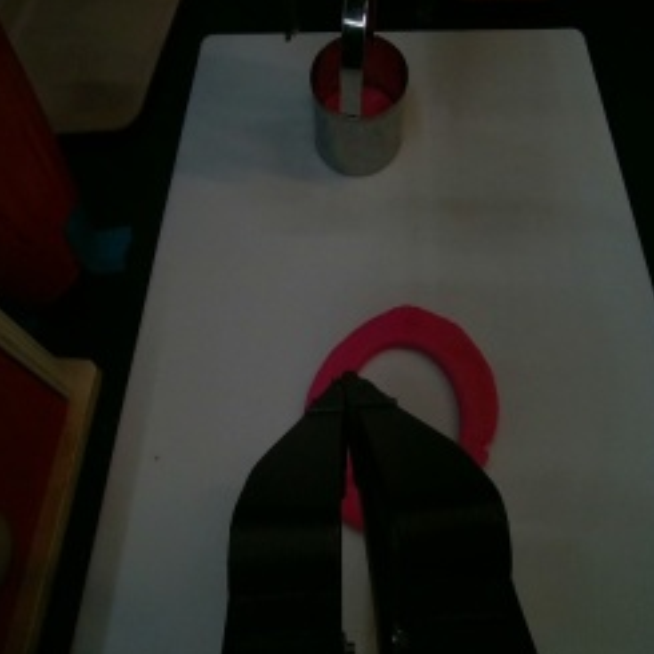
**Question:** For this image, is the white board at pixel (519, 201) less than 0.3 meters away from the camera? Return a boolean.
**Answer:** True

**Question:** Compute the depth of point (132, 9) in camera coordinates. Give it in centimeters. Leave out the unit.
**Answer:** 30.1

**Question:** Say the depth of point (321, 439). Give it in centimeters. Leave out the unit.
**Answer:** 9.8

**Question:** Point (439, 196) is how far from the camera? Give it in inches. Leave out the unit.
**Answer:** 9.2

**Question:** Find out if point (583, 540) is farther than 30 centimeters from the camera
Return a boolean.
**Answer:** False

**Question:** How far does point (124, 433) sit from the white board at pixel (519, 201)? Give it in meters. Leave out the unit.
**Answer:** 0.223

